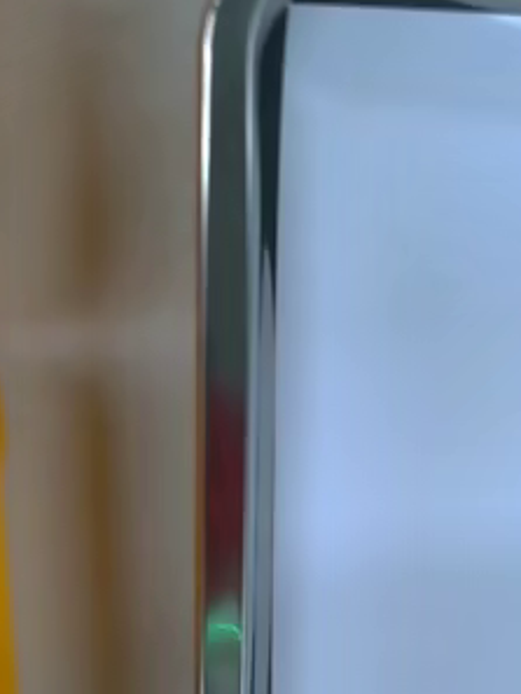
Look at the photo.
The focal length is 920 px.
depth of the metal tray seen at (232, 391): 202 mm
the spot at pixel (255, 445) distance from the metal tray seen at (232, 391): 17 mm
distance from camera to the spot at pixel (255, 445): 211 mm
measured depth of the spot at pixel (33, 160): 216 mm
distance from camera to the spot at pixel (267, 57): 211 mm
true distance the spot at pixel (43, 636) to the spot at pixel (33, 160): 121 mm
